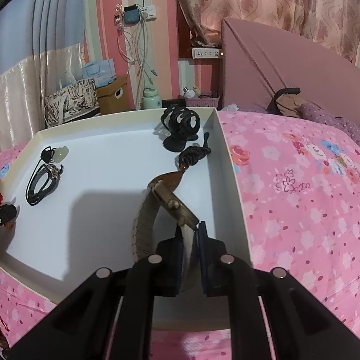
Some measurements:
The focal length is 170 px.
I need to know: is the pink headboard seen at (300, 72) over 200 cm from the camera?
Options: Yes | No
No
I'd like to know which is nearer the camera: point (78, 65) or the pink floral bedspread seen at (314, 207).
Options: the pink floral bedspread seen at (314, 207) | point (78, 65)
the pink floral bedspread seen at (314, 207)
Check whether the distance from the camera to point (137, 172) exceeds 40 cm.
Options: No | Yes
No
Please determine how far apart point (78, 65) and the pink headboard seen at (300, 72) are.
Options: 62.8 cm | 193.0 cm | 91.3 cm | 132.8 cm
132.8 cm
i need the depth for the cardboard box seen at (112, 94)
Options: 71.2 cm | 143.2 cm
71.2 cm
